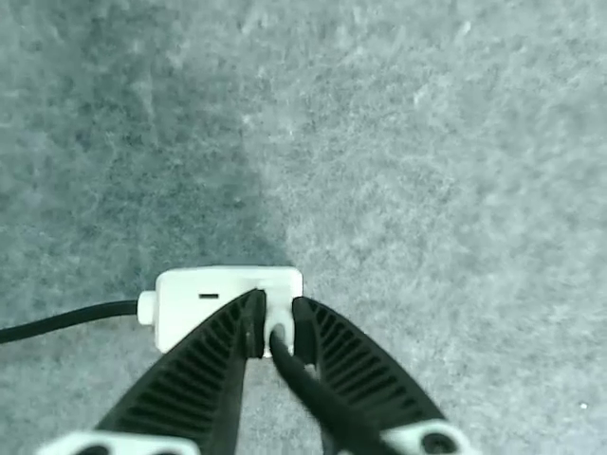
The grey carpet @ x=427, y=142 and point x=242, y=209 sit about 8.3 centimetres from each other.
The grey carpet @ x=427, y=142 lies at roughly 18.0 centimetres from the camera.
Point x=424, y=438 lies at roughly 7.6 centimetres from the camera.
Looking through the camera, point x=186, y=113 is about 17.4 centimetres away.
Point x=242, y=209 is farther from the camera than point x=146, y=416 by 10.0 centimetres.
